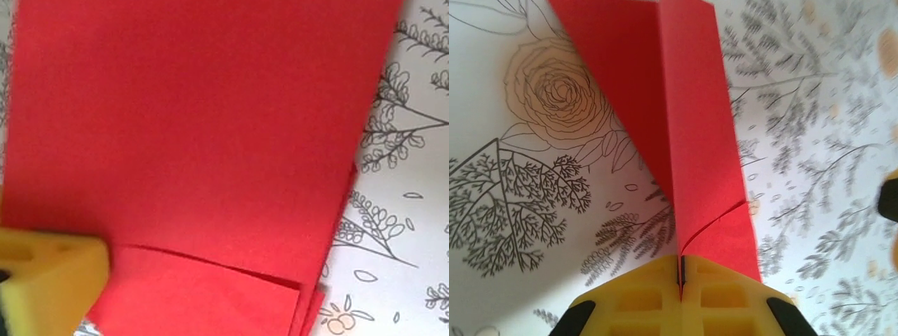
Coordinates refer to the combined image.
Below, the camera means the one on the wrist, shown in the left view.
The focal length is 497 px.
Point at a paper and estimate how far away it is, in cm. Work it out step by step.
Pixel: (197, 90)
Edges: (17, 41), (367, 109)
Apparent span = √((367 − 17)² + (109 − 41)²) = 357 px
Physical span ≈ 10.1 cm
Depth = focal length × physical span ÷ apparent span = 497 × 10.1 ÷ 357 = 14.1 cm
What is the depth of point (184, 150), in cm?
14.9
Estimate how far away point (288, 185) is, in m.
0.147
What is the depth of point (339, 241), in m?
0.148
